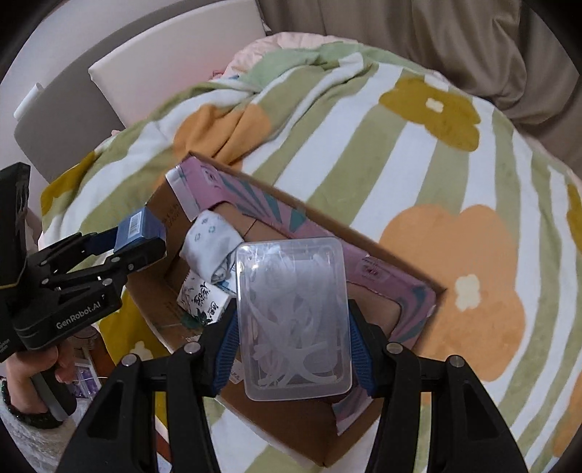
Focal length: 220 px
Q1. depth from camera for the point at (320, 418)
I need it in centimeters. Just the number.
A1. 16

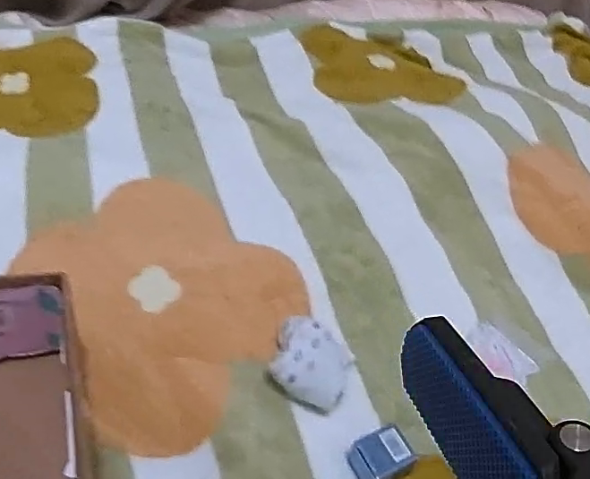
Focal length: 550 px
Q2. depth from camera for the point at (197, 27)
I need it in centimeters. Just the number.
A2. 91

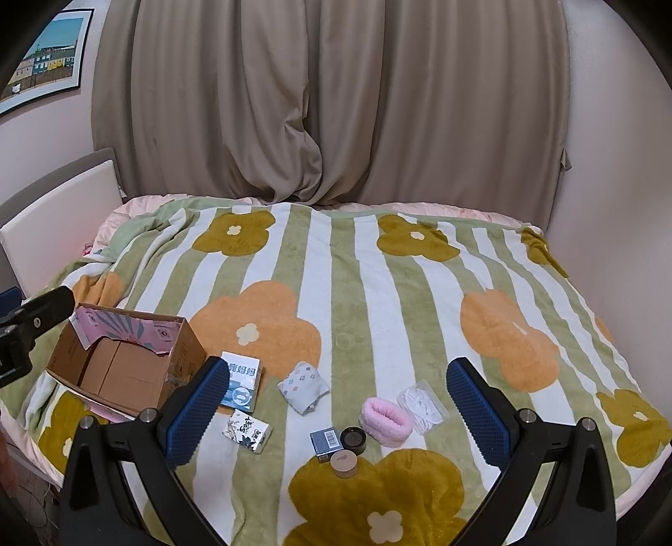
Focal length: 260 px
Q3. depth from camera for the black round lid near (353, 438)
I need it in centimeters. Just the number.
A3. 30

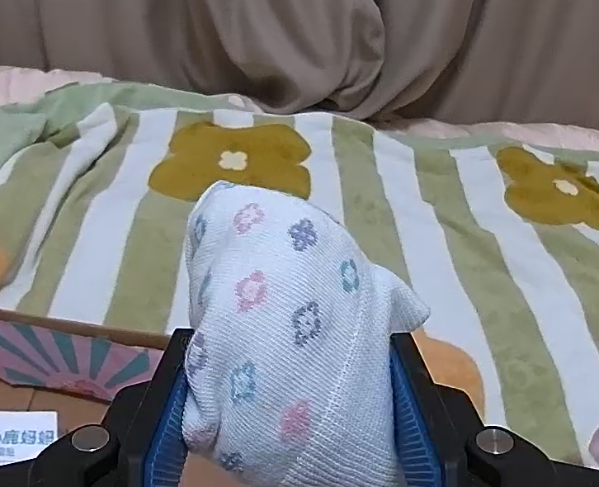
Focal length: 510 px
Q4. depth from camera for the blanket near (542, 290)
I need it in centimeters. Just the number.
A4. 57

